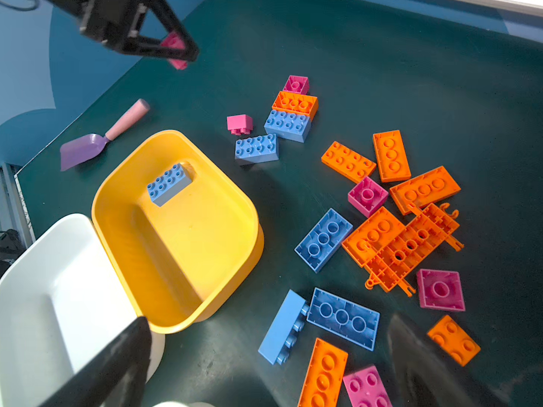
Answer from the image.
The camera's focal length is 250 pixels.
1. Which object is closer to the gripper's fingertips, the orange brick at 316,405 or the yellow container at 183,249?
the orange brick
2. Measured directly from the gripper's fingertips, is the blue brick at 320,243 at most 80 millimetres away?
nope
